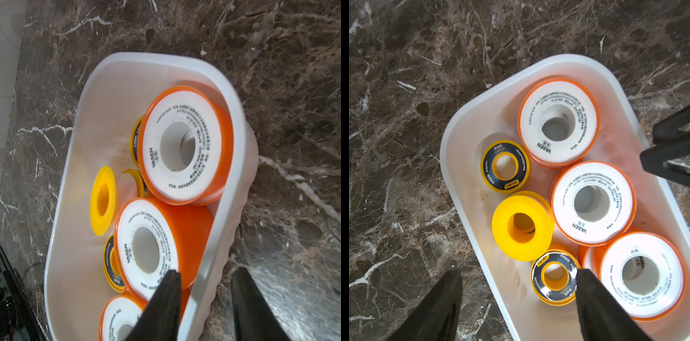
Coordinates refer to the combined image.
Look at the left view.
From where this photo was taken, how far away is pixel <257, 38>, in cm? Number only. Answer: 14.4
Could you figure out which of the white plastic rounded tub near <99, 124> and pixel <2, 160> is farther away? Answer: pixel <2, 160>
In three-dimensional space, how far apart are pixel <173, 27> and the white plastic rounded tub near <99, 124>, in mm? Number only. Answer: 124
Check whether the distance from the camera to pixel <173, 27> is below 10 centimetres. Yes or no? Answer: No.
